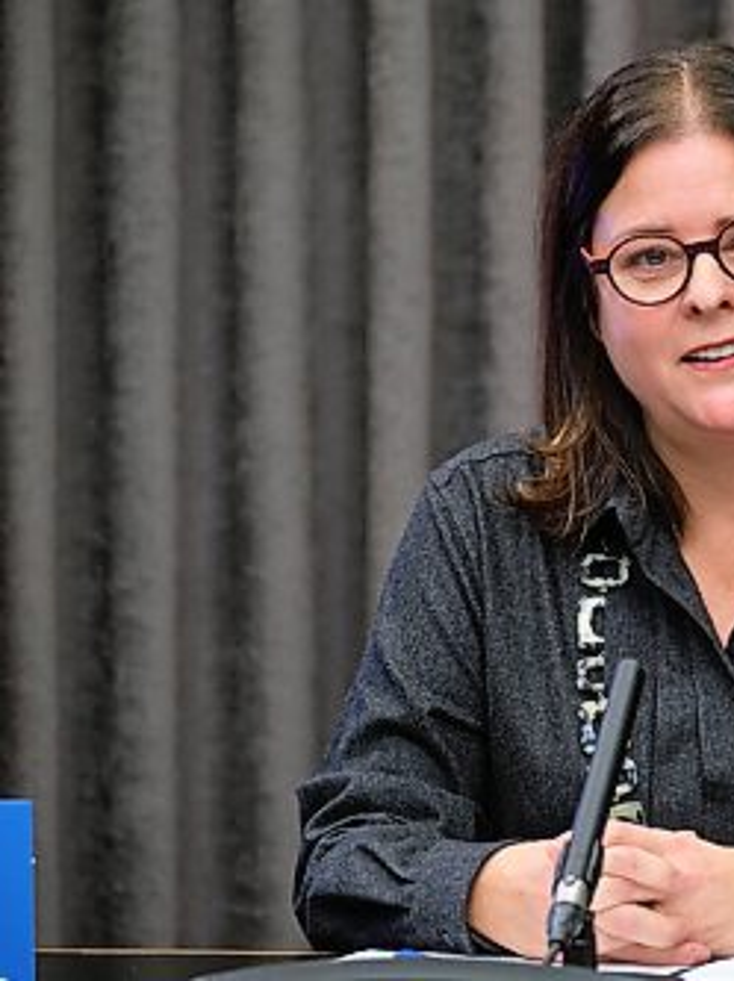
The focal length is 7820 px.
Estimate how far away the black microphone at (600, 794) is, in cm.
424.6
